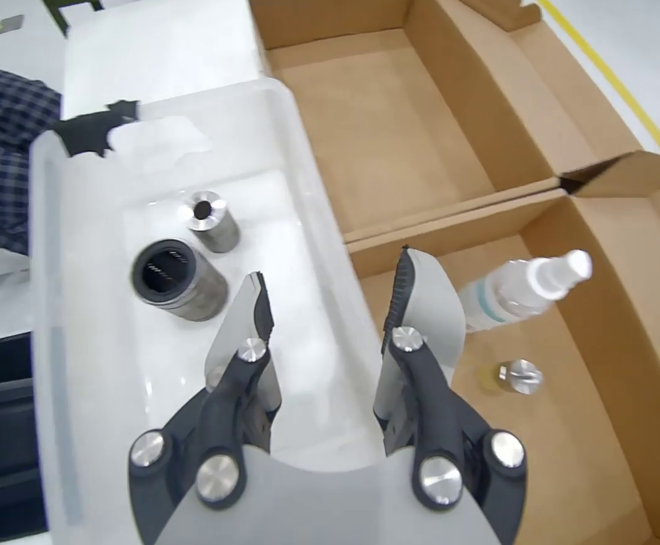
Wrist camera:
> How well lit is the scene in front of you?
Brightly lit
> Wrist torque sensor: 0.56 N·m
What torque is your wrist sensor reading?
My wrist torque sensor reads 0.56 N·m.
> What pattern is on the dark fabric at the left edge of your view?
It has a checked pattern of pale lines.
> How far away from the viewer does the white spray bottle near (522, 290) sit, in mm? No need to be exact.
171 millimeters
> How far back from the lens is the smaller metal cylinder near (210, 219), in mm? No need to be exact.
249 millimeters
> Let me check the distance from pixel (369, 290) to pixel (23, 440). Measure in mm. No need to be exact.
677 millimeters
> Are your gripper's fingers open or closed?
They are open, with a gap between them.
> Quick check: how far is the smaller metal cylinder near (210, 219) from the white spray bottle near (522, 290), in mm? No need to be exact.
234 millimeters
